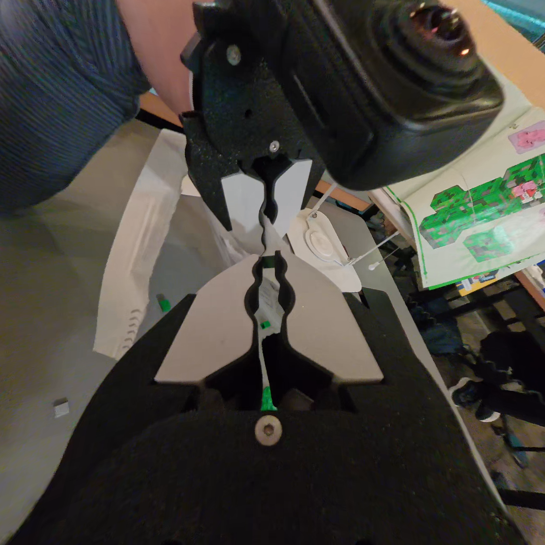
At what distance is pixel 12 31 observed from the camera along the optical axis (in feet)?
0.402

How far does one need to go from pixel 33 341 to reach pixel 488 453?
2.569m

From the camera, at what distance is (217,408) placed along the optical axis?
0.186 ft

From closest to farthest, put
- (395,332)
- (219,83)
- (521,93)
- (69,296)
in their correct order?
(219,83), (69,296), (521,93), (395,332)

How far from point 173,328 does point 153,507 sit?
4.7 cm

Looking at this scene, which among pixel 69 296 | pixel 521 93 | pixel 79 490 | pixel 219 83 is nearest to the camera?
pixel 79 490

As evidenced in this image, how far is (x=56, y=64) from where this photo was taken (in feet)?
0.424

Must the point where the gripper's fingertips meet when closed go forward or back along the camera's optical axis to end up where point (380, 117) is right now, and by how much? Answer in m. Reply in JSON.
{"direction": "back", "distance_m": 0.099}

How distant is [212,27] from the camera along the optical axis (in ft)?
0.271

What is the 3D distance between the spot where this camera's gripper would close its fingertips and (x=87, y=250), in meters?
0.225

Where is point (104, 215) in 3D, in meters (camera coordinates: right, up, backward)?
(-0.205, 0.070, -0.279)

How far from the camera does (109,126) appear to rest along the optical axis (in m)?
0.164

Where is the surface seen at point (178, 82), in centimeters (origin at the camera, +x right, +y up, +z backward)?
(-5.0, 10.2, -12.2)

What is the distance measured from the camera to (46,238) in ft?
0.763

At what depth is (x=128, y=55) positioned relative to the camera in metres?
0.129

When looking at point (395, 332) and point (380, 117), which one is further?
point (395, 332)

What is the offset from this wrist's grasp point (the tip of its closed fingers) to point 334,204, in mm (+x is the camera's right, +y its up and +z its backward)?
(190, 199, -554)

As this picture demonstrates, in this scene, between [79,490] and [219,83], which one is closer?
[79,490]

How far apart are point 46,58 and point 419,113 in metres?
0.195

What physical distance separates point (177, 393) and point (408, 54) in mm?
94

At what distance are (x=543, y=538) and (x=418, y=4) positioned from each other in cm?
281.3

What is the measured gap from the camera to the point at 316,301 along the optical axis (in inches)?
3.59

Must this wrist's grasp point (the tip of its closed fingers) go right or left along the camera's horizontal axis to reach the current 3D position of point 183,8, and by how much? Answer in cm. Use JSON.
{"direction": "left", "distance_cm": 4.1}

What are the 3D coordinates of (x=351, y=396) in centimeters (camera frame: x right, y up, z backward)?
(2.1, -3.3, -6.0)

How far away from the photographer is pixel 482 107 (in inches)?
2.06

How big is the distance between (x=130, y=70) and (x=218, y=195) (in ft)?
0.299

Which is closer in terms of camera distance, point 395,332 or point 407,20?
point 407,20
